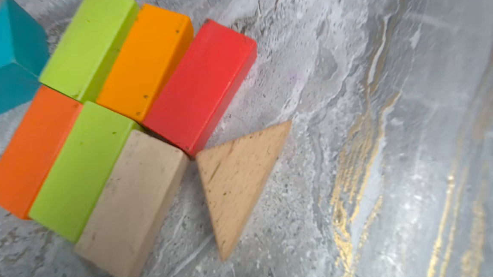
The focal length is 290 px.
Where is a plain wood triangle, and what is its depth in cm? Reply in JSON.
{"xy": [234, 165], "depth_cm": 12.4}
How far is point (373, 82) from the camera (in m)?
0.136
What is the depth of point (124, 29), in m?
0.150
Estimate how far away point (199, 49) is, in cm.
13.7
